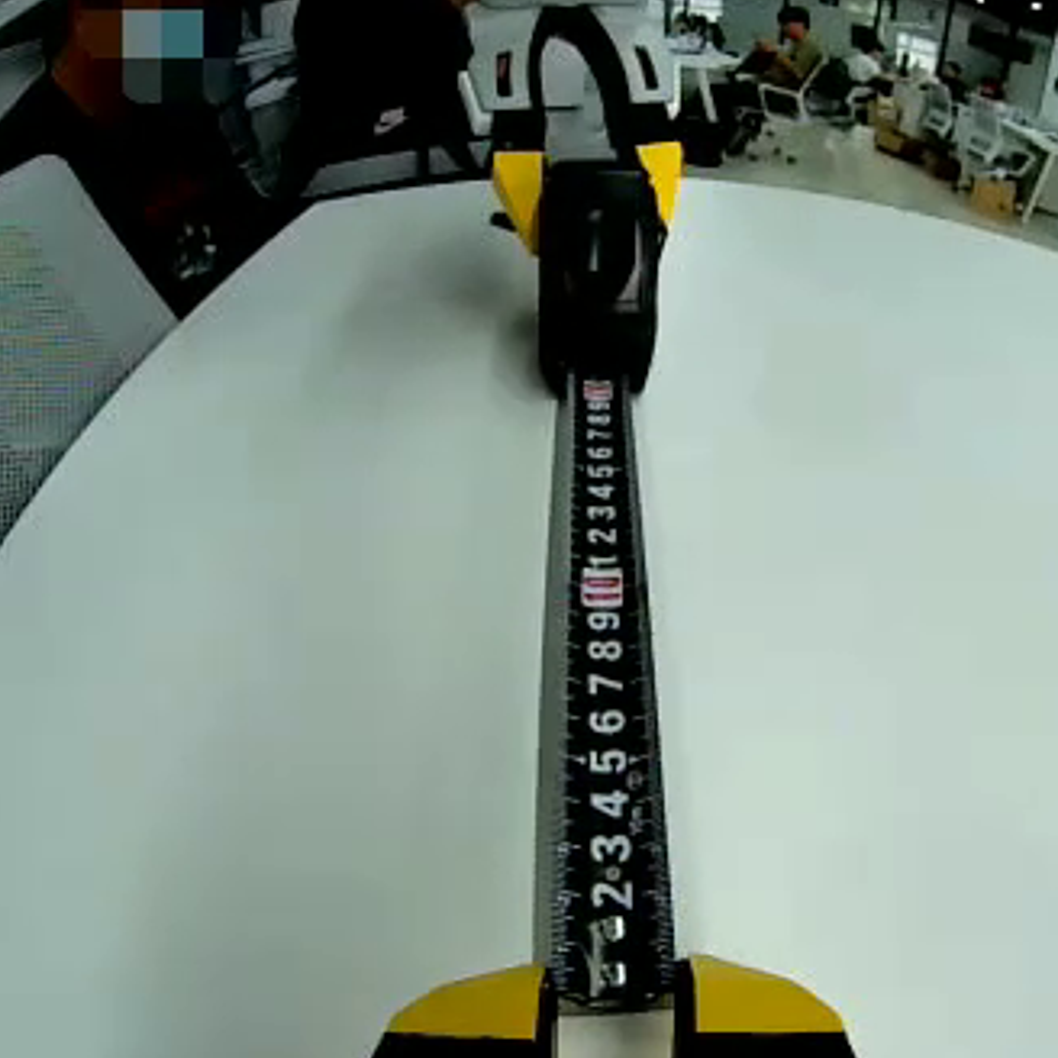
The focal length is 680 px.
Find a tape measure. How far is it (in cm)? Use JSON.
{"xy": [604, 869], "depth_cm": 12.9}
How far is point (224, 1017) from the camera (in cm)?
11.5
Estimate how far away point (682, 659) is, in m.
0.182
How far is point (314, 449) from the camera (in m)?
0.238
